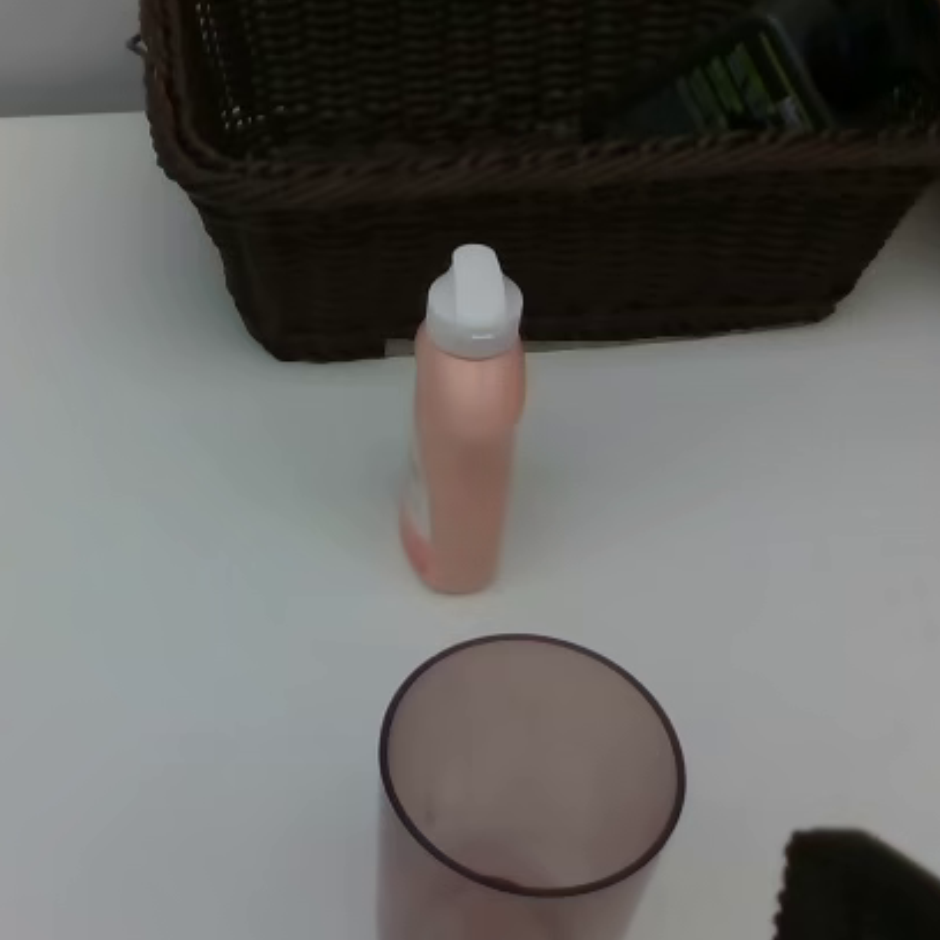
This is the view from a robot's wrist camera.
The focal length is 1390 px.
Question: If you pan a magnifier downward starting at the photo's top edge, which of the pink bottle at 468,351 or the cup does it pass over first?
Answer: the pink bottle

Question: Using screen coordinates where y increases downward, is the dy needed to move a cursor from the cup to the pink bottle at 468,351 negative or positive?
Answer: negative

